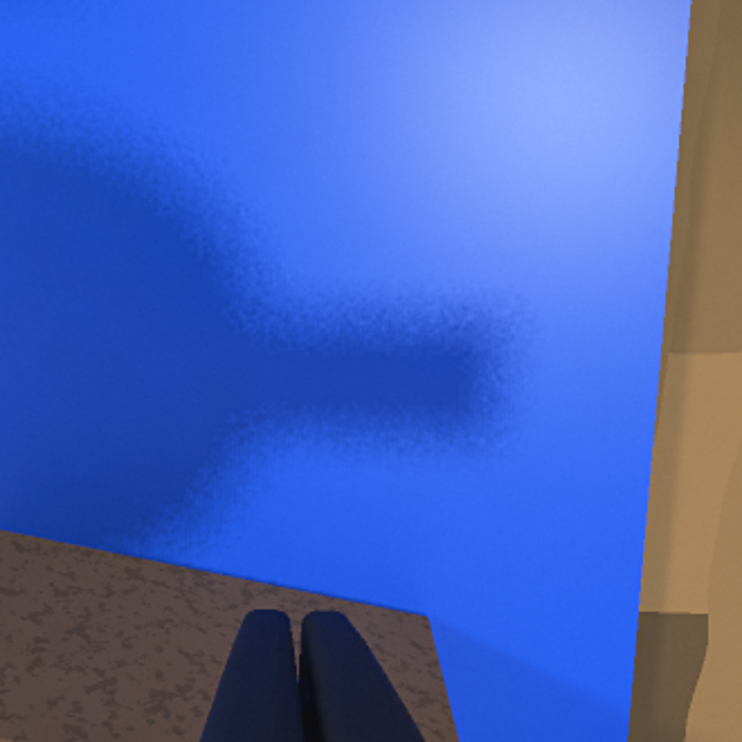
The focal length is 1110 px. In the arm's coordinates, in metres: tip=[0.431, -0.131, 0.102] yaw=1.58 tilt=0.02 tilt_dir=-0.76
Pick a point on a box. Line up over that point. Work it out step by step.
Box: pixel (86, 731)
Spot straight below the gripper: (284, 422)
Offset right in the image: about -0.026 m
Offset up in the image: about -0.025 m
Image right, in the arm's axes = (cos(yaw), sin(yaw)) = (cos(1.58), sin(1.58)) = (-0.009, 1.000)
Image up, in the arm's axes = (-sin(yaw), cos(yaw)) = (-1.000, -0.009)
Move = offset right * image right + offset up * image up = -0.026 * (-0.009, 1.000) + (-0.025) * (-1.000, -0.009) = (0.025, -0.026) m
Goal = tip + move = (0.431, -0.131) + (0.025, -0.026) = (0.456, -0.157) m
Distance to move = sqrt(0.025^2 + (-0.026)^2) = 0.036 m
Already lined up (within 0.02 m)? 0.036 >= 0.02, so no
